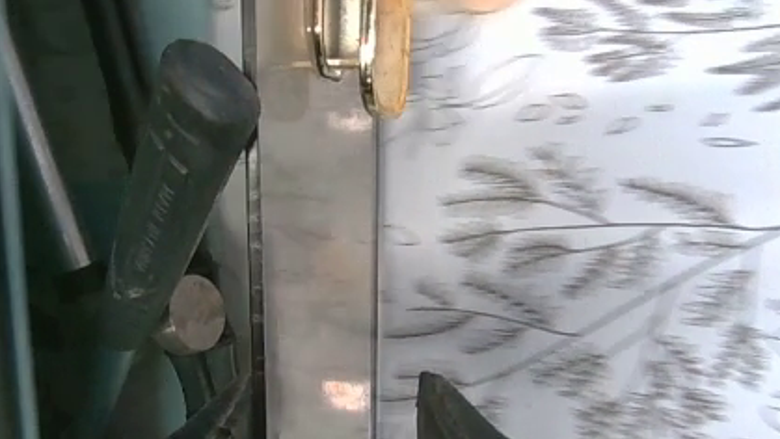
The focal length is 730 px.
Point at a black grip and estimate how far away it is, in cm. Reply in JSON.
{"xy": [203, 114], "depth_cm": 11.2}
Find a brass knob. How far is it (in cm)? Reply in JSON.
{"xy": [349, 28], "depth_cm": 14.6}
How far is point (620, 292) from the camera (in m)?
0.184
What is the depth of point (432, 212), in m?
0.195
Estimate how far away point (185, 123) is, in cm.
11.4
